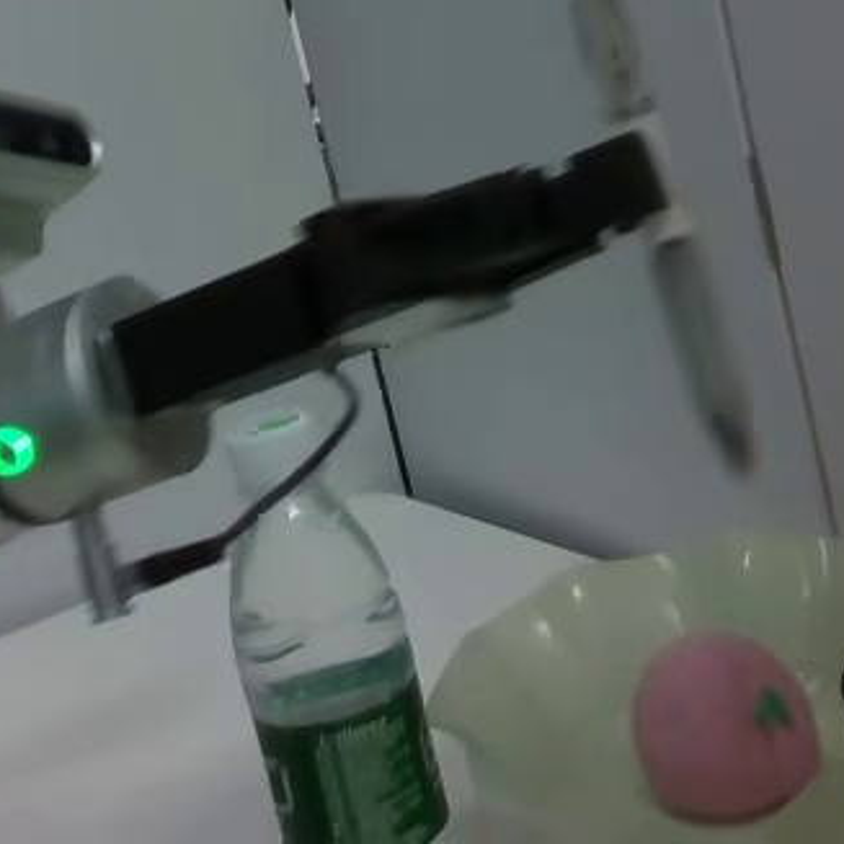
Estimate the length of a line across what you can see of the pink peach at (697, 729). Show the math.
True size ≈ 6.2 cm
Edges: (633, 729), (814, 729)
Apparent size = 814 - 633 = 181 px
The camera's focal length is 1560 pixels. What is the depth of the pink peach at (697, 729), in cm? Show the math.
Distance = focal length * true size / apparent size = 1560 * 6.2 / 181 = 53.4 cm
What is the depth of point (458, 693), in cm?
57.8
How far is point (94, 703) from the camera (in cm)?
77.9
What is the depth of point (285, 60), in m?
0.980
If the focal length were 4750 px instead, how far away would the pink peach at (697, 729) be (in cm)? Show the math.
Distance = focal length * true size / apparent size = 4750 * 6.2 / 181 = 162.7 cm
